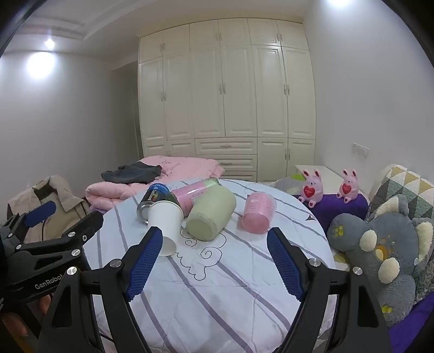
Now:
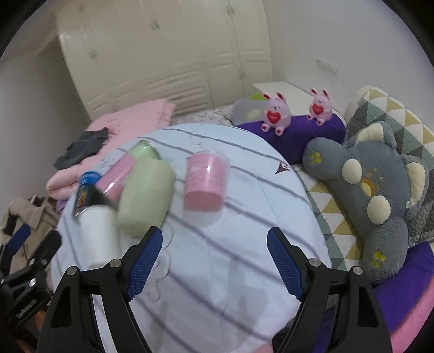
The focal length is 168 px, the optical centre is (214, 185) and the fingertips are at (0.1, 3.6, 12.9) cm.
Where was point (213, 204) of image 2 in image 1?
[262, 227]
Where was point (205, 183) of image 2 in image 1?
[261, 209]
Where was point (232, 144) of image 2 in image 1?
[277, 199]
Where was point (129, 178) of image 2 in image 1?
[200, 197]
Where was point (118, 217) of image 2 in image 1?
[185, 221]
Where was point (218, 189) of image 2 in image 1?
[268, 216]
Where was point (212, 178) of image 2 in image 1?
[265, 208]
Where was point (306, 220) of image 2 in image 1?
[324, 249]
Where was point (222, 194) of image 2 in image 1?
[269, 220]
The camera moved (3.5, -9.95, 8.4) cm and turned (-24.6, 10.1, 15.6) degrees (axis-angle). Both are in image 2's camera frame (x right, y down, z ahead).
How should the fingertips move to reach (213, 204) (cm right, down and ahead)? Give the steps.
In image 1: (262, 227)
Lens distortion: small
With the camera's turn undone = (262, 227) rotated by (24.6, -10.1, -15.6) degrees = (231, 144)
Parallax in y = 144 - 204 = -60 px
Pixels from centre = 144 - 185 = -41 px
Depth = (focal length * move down - pixels from centre * move ahead) / parallax = (168 * (-9.95) - (-41) * 8.4) / (-60) = (-1671.6 - (-344.4)) / (-60) = -1327.2 / (-60) = 22.1 cm
Right of the camera = (x - centre x) * depth / focal length = (213 - 214) * 22.1 / 168 = -0.1 cm
Down from the camera = (y - centre y) * depth / focal length = (204 - 185) * 22.1 / 168 = 2.5 cm
From the fingertips = (right, down, depth) - fingertips = (-0.1, 2.5, 22.1) - (0.1, 3.6, 12.9) = (-0.2, -1.1, 9.2) cm
Would the fingertips close on that exact spot? no
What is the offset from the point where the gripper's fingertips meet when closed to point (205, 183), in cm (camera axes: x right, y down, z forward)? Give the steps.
In image 1: (261, 209)
Lens distortion: small
With the camera's turn undone = (261, 209) rotated by (24.6, -10.1, -15.6) degrees = (226, 127)
Parallax in y = 127 - 183 = -56 px
Pixels from centre = 127 - 185 = -58 px
Depth = (focal length * move down - pixels from centre * move ahead) / parallax = (168 * (-9.95) - (-58) * 8.4) / (-56) = (-1671.6 - (-487.2)) / (-56) = -1184.4 / (-56) = 21.2 cm
Right of the camera ~ -1.0 cm
Down from the camera ~ -0.4 cm
From the fingertips = (right, down, depth) - fingertips = (-1.0, -0.4, 21.2) - (0.1, 3.6, 12.9) = (-1.1, -4.0, 8.3) cm
Would the fingertips close on that exact spot? no
